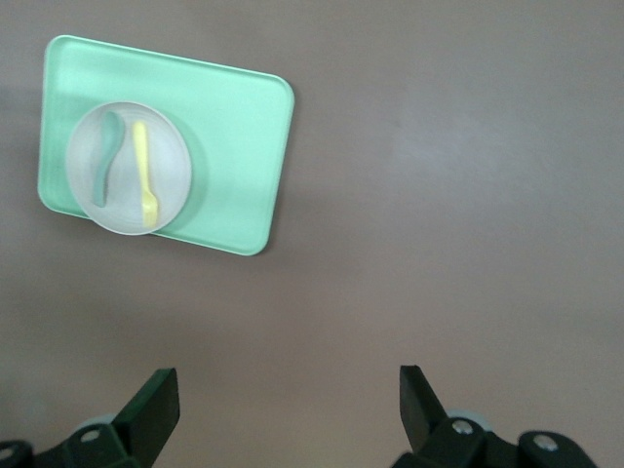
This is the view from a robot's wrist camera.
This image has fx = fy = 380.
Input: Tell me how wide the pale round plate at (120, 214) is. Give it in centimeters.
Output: Approximately 19.0 cm.
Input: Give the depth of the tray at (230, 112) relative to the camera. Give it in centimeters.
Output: That's 54.8 cm.
